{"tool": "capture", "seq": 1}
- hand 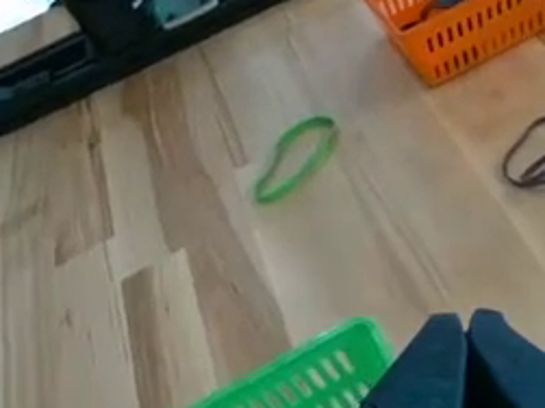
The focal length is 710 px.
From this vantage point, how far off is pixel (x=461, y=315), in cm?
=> 34.2
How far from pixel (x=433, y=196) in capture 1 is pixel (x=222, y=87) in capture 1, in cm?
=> 21.7
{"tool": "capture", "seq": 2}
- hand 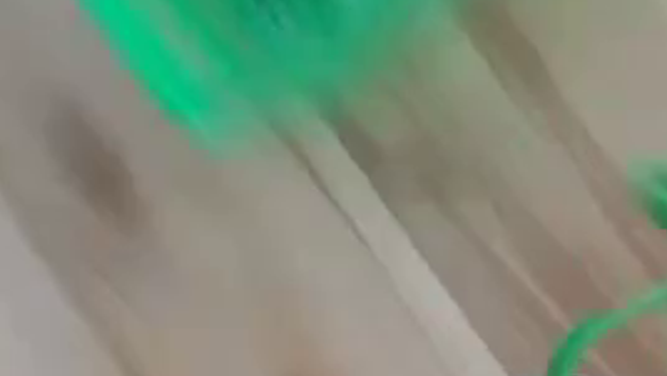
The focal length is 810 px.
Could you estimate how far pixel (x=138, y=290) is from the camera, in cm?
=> 24.5
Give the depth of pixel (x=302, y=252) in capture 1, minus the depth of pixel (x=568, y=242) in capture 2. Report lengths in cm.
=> 21.7
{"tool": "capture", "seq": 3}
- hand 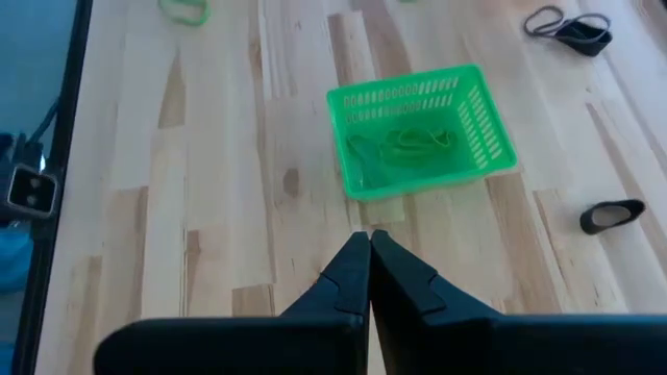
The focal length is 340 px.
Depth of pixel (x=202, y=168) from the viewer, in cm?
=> 36.7
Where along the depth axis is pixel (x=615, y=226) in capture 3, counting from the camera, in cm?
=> 31.7
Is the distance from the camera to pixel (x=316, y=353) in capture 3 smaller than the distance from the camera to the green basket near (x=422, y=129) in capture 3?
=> yes
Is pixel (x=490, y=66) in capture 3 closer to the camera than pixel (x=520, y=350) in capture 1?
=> no
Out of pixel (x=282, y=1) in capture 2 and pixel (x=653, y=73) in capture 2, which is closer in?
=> pixel (x=653, y=73) in capture 2
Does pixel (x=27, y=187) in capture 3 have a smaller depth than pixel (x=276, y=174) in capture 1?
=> yes
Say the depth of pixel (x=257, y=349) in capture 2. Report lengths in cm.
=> 22.9
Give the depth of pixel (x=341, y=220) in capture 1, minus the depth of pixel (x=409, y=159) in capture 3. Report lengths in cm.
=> 6.6
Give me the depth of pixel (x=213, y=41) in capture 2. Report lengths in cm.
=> 21.2
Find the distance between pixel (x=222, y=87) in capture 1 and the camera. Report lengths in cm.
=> 55.5
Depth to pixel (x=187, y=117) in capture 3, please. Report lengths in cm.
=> 39.0
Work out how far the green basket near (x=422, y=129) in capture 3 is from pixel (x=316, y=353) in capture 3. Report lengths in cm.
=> 34.7
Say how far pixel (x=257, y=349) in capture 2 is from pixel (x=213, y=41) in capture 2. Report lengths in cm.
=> 8.2
